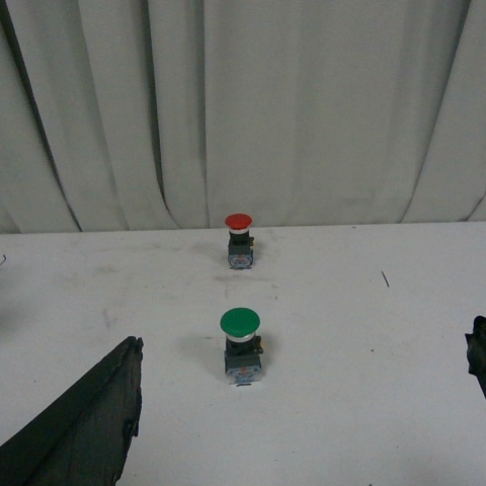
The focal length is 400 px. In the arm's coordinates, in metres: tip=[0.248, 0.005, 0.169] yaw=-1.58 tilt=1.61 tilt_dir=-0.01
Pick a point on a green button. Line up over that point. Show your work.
Green button: at (239, 345)
Where the gripper would land: below the picture
Offset right in the picture ~ -0.033 m
Offset up in the picture ~ 0.235 m
Picture right, in the arm's axes = (cos(yaw), sin(yaw)) = (cos(-1.58), sin(-1.58)) = (-0.009, -1.000)
Picture up, in the arm's axes = (-sin(yaw), cos(yaw)) = (1.000, -0.009)
Move = offset right * picture right + offset up * picture up = -0.033 * (-0.009, -1.000) + 0.235 * (1.000, -0.009) = (0.235, 0.031) m
New position = tip + move = (0.248, 0.005) + (0.235, 0.031) = (0.483, 0.036) m
Distance to move = sqrt(0.235**2 + 0.031**2) = 0.237 m
Lined up before moving (within 0.02 m)? 0.237 >= 0.02, so no
